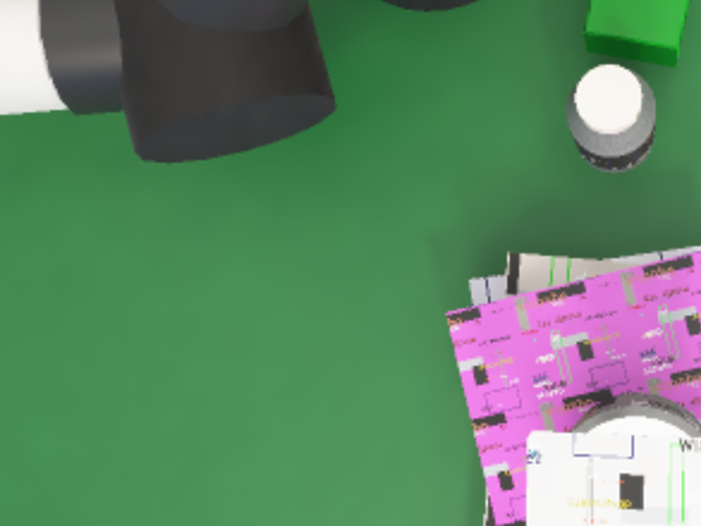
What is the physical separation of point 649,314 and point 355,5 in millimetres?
248

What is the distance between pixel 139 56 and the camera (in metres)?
0.573

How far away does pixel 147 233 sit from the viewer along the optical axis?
2.414 ft

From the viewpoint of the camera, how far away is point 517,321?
24.45 inches

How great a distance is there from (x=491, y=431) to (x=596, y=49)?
214mm

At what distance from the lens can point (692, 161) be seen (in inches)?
26.17

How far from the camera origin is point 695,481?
49.1cm

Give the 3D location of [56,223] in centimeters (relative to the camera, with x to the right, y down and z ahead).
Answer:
(-17.4, -2.3, 74.9)

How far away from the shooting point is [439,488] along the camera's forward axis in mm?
689

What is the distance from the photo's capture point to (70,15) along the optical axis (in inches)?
23.00

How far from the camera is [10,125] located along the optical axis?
759mm

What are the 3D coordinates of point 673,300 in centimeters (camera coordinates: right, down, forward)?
(15.8, 1.8, 60.4)

